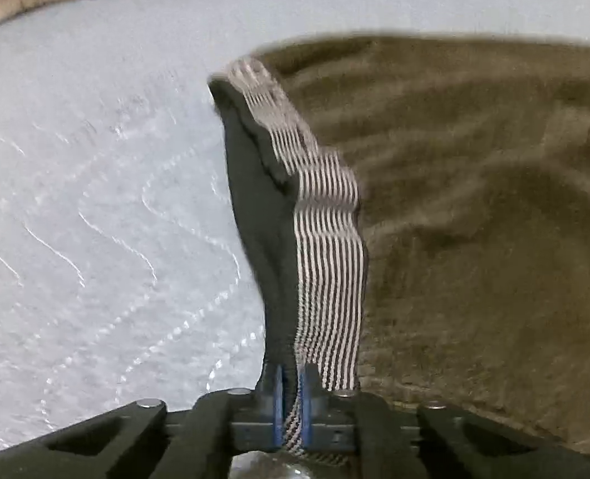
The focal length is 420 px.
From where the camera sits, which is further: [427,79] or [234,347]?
[427,79]

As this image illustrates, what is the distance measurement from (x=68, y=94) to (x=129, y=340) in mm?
338

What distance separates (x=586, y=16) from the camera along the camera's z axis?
575 millimetres

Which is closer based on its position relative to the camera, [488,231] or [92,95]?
[488,231]

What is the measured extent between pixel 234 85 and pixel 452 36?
27.7 centimetres

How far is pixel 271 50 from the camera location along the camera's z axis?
1.156ft

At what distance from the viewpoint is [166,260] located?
0.886 feet

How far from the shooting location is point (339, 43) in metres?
0.375

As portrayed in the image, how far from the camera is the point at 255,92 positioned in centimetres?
31.6

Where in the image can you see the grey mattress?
(53,235)

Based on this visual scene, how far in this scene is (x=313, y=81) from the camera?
0.338 metres

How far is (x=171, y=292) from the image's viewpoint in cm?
25.5

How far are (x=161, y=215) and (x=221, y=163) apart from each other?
6.6cm

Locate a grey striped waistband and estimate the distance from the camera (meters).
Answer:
(329, 212), 0.241 meters

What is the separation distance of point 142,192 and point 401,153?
197 millimetres

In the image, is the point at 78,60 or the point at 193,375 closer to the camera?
the point at 193,375

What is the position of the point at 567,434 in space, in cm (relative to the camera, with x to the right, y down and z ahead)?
(15.2, 10.4, 17.4)

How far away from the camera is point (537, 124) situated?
316 mm

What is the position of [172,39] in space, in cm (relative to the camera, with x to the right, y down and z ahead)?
(-15.4, -25.8, 47.3)
